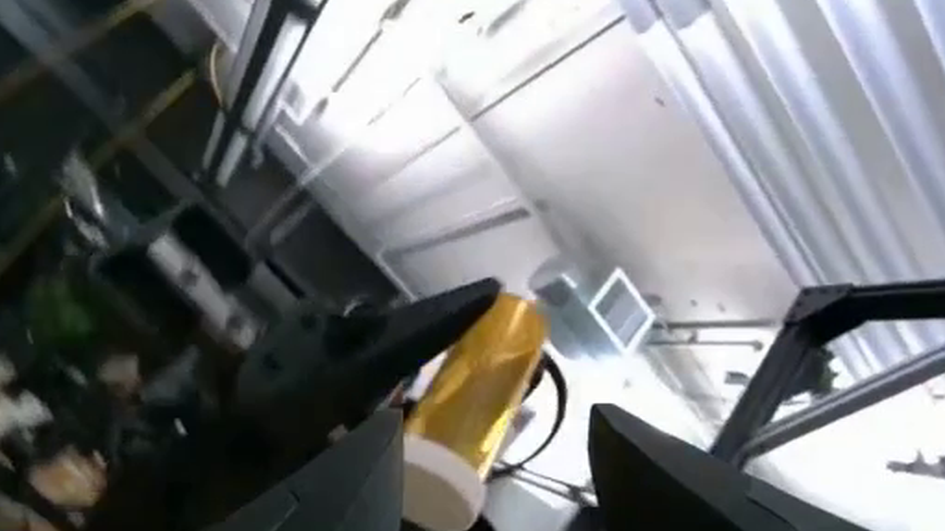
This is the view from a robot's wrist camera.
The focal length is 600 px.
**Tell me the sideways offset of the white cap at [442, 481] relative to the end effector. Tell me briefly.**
9mm to the left or so.

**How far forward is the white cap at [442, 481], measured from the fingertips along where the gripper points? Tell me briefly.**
About 7mm along the axis.

